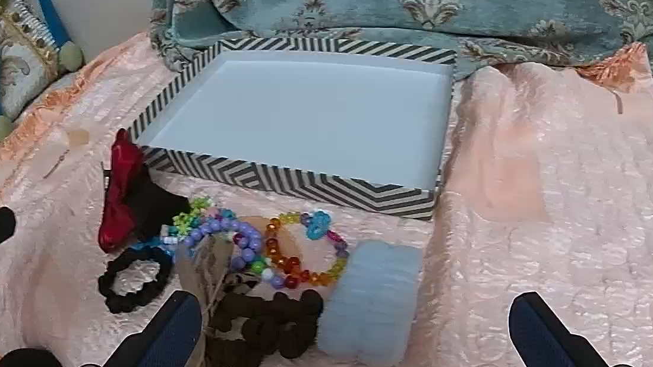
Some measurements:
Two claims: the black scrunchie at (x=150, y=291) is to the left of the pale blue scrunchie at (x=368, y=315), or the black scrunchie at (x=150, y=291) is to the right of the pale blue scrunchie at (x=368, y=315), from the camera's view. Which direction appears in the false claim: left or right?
right
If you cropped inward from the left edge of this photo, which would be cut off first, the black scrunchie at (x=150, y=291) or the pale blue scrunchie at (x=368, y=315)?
the black scrunchie
